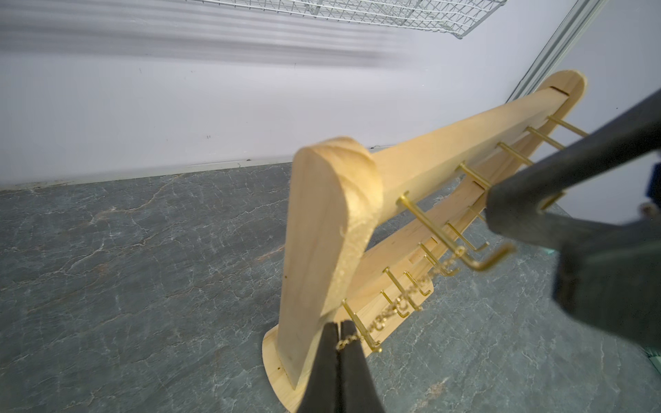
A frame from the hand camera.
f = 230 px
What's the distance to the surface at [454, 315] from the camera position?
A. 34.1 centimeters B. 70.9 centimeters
A.
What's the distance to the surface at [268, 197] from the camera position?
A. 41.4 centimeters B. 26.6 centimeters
A.
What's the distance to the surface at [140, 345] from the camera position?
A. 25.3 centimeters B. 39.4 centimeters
A.
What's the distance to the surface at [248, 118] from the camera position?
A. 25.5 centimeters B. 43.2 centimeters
B.
